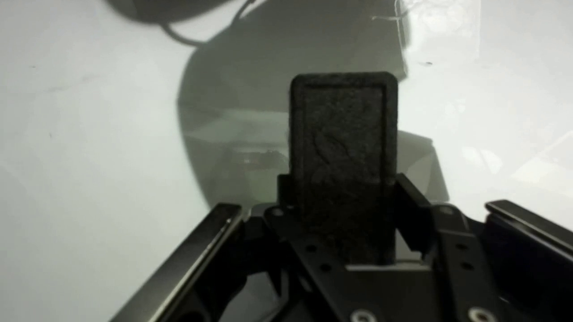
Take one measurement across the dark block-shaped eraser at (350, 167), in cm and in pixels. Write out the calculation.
Actual size: about 5.0 cm
Edges: (289, 167), (396, 168)
Size in pixels = sqrt((396 - 289)^2 + (168 - 167)^2) = 107 px
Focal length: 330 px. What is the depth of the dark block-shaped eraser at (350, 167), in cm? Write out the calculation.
Distance = focal length * actual size / size in pixels = 330 * 5.0 / 107 = 15.4 cm
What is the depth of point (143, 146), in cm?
28.8
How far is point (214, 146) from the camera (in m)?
0.289
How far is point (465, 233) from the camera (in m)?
0.105
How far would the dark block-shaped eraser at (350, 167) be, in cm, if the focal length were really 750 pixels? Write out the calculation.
Distance = focal length * actual size / size in pixels = 750 * 5.0 / 107 = 35.0 cm
